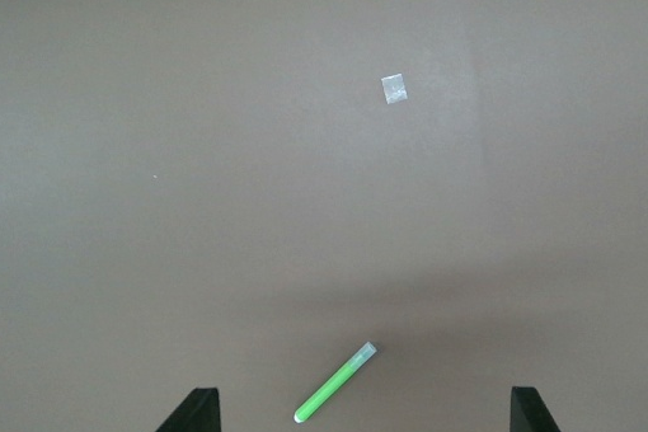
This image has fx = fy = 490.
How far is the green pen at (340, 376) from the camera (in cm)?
60.2
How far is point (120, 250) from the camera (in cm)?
59.4
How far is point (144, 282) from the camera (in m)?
0.596
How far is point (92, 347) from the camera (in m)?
0.607
